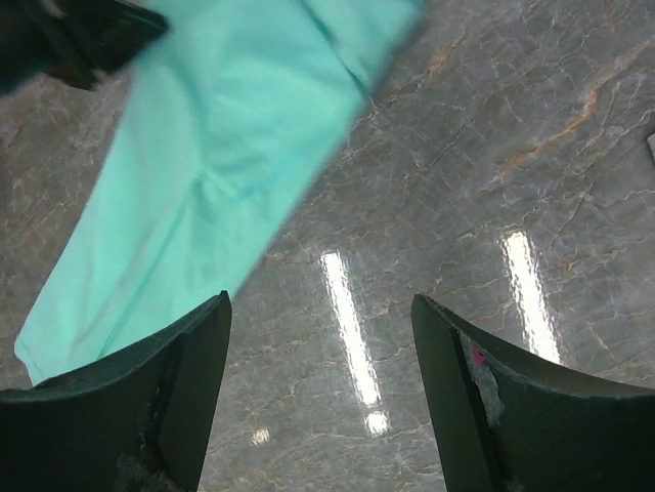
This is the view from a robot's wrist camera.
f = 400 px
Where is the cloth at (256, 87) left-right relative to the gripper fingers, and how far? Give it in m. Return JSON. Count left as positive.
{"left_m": 0.06}

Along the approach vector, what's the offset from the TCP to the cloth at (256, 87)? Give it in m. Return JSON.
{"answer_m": 0.25}

